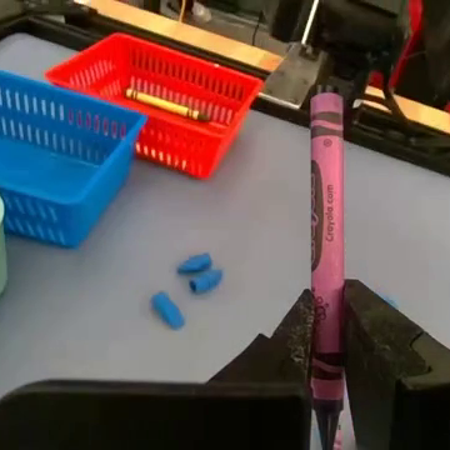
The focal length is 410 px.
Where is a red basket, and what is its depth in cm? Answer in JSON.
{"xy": [125, 61], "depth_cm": 39.8}
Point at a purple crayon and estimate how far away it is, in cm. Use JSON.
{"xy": [325, 101], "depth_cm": 10.5}
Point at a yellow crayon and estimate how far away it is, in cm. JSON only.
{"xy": [136, 95], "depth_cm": 40.5}
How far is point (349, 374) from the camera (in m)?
0.08
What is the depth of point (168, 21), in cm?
57.4
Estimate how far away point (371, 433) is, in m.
0.07
